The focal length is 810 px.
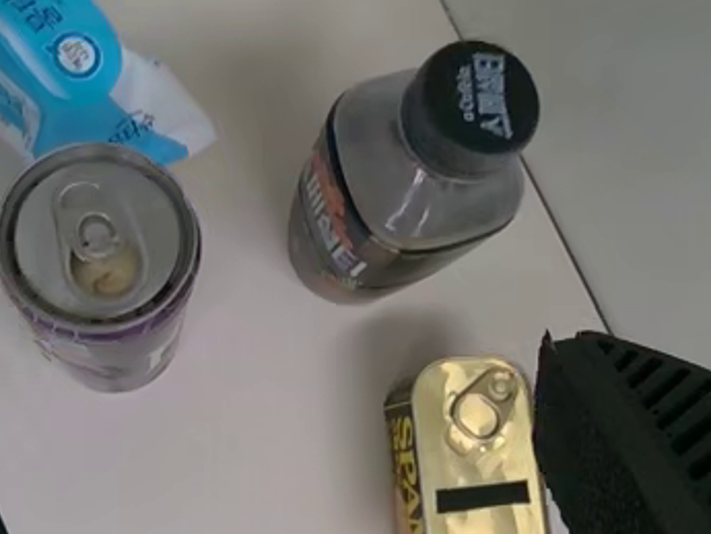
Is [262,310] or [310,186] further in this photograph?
[262,310]

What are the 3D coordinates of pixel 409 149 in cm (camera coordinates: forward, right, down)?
(25.6, 1.6, -3.6)

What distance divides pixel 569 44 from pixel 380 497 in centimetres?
22.7

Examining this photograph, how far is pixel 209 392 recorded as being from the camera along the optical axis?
14.34 inches

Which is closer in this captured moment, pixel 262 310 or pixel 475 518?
pixel 475 518

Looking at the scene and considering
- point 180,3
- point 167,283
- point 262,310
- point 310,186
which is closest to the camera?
point 167,283

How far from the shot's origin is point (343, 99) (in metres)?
0.286

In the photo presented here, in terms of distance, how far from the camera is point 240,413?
36.6 centimetres

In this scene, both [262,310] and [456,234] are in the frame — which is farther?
[262,310]

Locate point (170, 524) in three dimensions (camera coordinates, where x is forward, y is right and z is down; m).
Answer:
(0.346, -0.081, 0.113)

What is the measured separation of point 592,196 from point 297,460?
194 millimetres

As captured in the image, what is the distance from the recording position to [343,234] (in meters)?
0.296

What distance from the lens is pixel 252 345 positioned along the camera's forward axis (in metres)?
0.375

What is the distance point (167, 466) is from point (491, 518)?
0.464 ft

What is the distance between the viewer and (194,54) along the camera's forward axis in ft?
1.320

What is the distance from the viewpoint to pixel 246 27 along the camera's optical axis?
0.413 m

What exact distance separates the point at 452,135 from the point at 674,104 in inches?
6.08

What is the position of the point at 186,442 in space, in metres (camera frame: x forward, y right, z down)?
(0.357, -0.076, 0.079)

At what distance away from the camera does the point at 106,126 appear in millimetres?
332

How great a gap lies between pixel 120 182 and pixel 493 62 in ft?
0.378

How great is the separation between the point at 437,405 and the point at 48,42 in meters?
0.211

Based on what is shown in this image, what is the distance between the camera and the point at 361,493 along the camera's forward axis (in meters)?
0.371

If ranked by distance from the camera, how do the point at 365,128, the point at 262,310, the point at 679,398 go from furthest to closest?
the point at 262,310
the point at 365,128
the point at 679,398
